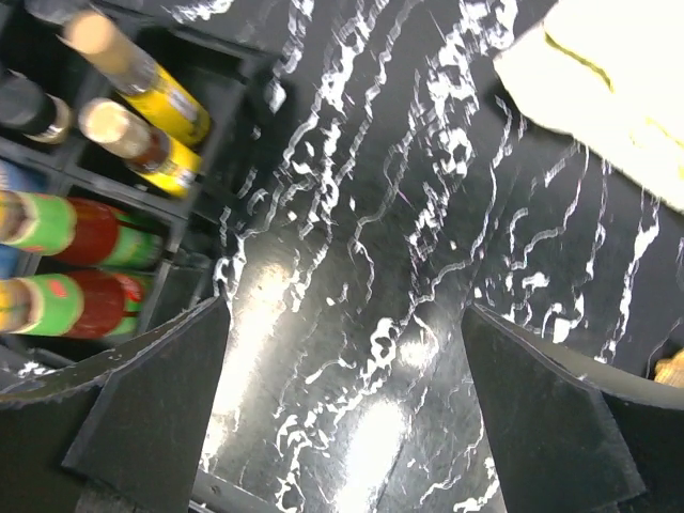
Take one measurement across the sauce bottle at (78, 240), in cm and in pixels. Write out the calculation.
Real size ≈ 4.9 cm
Opposite edges: (76, 264), (84, 199)
Size in pixels = √((84 − 76)² + (264 − 199)²) = 65 px
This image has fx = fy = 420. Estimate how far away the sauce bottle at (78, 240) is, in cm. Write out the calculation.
Depth = focal length × real size ÷ size in pixels = 420 × 4.9 ÷ 65 = 31.7 cm
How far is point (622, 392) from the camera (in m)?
0.072
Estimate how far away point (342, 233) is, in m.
0.402
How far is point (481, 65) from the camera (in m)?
0.402
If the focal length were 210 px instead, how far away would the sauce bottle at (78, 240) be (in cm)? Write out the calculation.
Depth = focal length × real size ÷ size in pixels = 210 × 4.9 ÷ 65 = 15.8 cm
